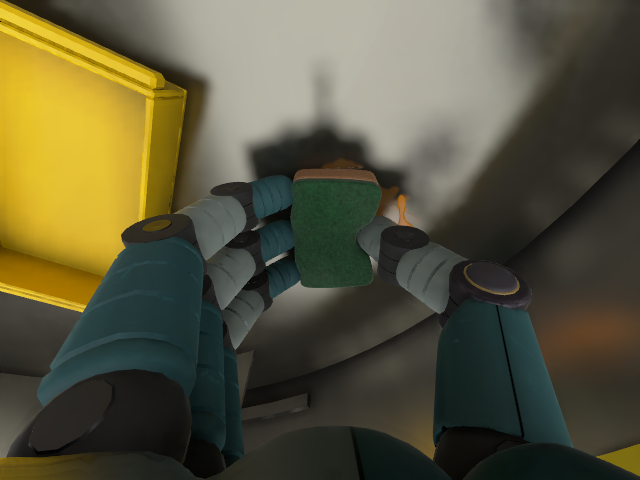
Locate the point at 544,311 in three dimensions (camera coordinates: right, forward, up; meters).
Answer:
(0.183, 0.202, -0.058)

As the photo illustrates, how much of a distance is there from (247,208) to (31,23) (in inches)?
5.09

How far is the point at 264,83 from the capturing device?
0.537 feet

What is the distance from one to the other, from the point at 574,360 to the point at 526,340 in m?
0.136

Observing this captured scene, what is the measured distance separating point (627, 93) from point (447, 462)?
0.826ft

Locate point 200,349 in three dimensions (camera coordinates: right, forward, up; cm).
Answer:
(-4.9, 10.1, -4.5)

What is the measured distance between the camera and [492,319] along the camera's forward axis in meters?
0.100

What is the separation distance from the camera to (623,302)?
0.165m

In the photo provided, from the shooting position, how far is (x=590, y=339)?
172 millimetres

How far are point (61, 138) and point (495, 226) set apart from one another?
349 mm

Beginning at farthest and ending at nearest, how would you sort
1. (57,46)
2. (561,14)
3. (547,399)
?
(561,14) → (57,46) → (547,399)

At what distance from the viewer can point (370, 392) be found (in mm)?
282

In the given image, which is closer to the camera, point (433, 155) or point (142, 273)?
point (142, 273)

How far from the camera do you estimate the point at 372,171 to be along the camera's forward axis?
194 mm

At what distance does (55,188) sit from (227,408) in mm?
223

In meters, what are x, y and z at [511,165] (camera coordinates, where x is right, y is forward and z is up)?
(0.147, 0.190, 0.057)

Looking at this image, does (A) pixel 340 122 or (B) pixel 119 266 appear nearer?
(B) pixel 119 266

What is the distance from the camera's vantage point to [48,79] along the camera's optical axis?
16.0 cm

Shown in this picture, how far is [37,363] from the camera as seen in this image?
33.3 cm

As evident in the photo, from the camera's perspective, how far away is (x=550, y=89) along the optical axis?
16.4 cm

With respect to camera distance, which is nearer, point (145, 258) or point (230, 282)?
point (145, 258)

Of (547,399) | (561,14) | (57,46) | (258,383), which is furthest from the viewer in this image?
(258,383)

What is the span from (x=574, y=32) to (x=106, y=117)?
0.998ft
